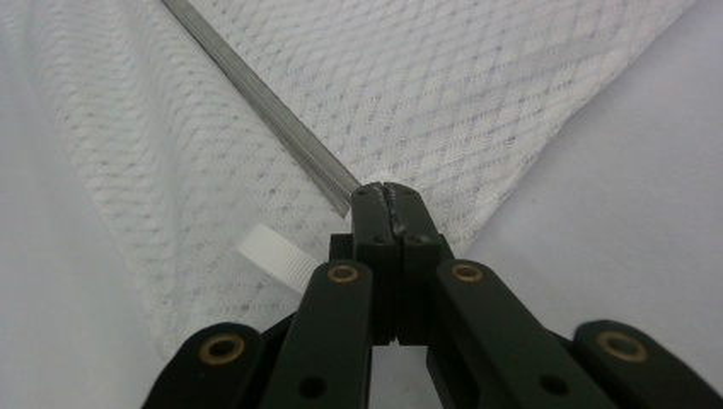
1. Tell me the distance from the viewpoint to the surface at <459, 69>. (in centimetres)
Maybe 12.9 centimetres.
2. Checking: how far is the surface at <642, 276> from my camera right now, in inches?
The surface at <642, 276> sits about 3.8 inches away.
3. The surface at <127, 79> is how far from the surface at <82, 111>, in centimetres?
That's roughly 2.2 centimetres.
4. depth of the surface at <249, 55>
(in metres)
Close to 0.151 metres.
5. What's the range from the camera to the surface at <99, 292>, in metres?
Close to 0.122 metres.
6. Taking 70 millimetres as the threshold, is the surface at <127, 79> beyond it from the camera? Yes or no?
yes
